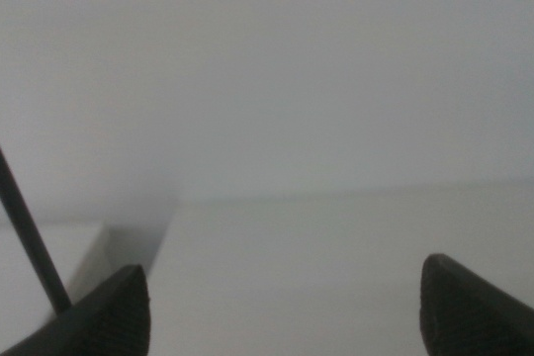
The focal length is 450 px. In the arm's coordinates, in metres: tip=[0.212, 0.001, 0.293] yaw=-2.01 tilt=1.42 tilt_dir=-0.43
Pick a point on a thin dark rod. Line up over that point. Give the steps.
Thin dark rod: pixel (8, 198)
Where the gripper would land: below the picture
Offset right in the picture ≈ -0.266 m
Offset up in the picture ≈ 0.273 m
Picture right, in the arm's axes = (cos(yaw), sin(yaw)) = (cos(-2.01), sin(-2.01)) = (-0.425, -0.905)
Picture up, in the arm's axes = (-sin(yaw), cos(yaw)) = (0.905, -0.425)
Move = offset right * picture right + offset up * picture up = -0.266 * (-0.425, -0.905) + 0.273 * (0.905, -0.425) = (0.360, 0.125) m
Target = tip + move = (0.212, 0.001) + (0.360, 0.125) = (0.572, 0.126) m
Length of the move = sqrt(0.360^2 + 0.125^2) = 0.381 m
Lined up to begin with (within 0.02 m)? 0.381 >= 0.02, so no
